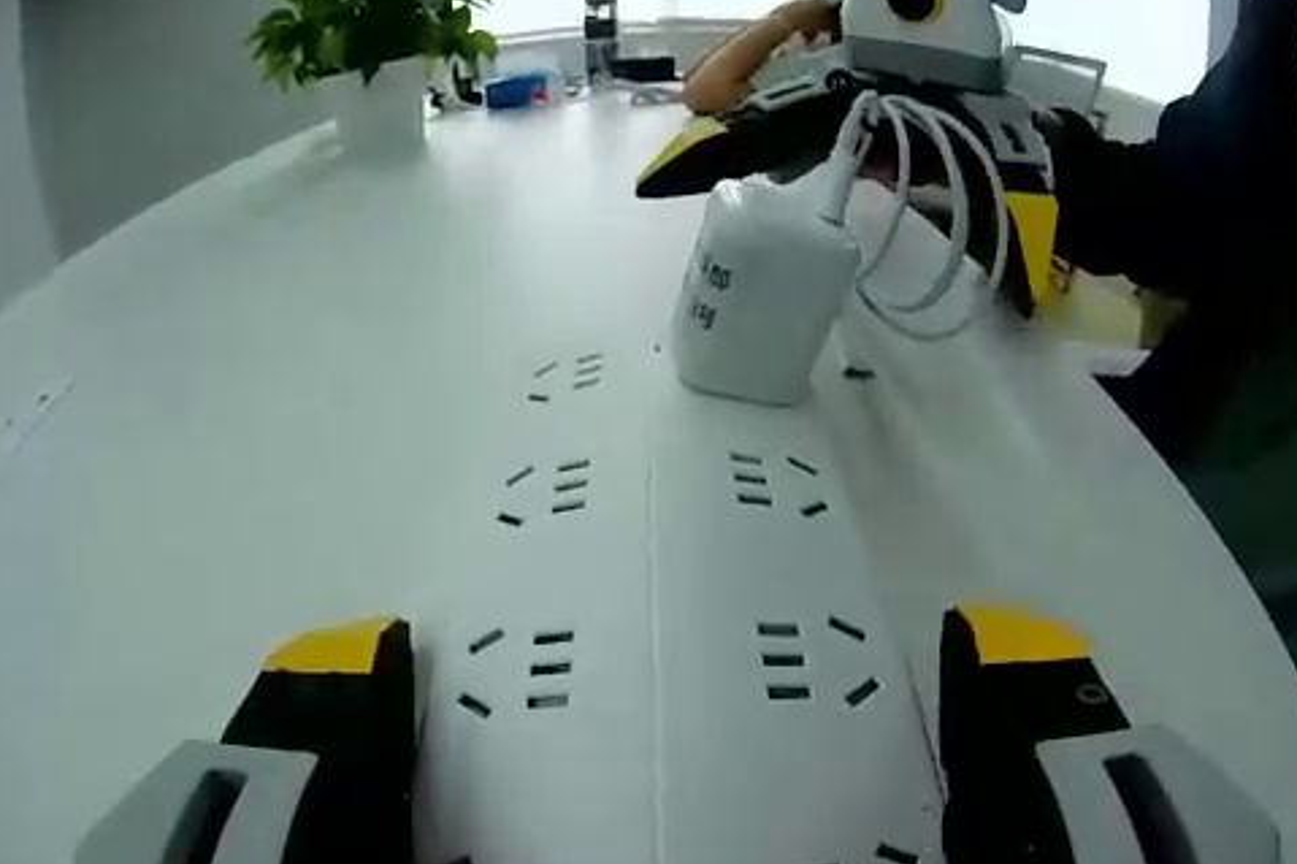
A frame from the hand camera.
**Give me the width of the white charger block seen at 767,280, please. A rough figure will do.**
4 centimeters.

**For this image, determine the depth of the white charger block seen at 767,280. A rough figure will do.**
13 centimeters.

